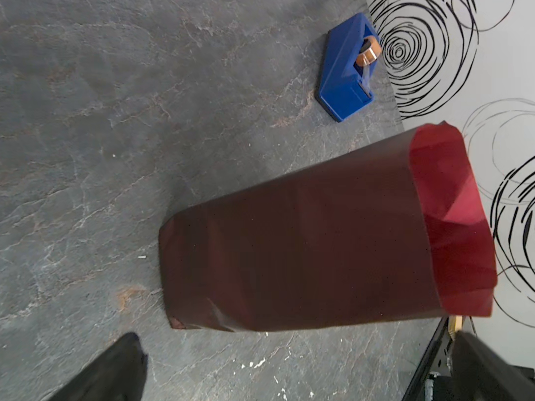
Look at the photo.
The gap from the gripper tips to the blue tape dispenser is around 0.414 m.
